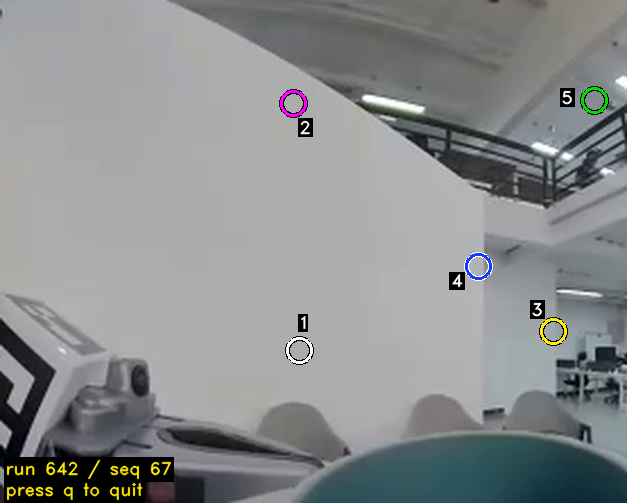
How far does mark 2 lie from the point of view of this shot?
~2.01 meters.

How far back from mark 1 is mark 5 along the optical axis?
~3.41 meters.

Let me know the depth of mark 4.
~1.85 meters.

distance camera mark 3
~4.46 meters.

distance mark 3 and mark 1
~4.81 meters.

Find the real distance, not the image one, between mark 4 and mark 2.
~1.41 meters.

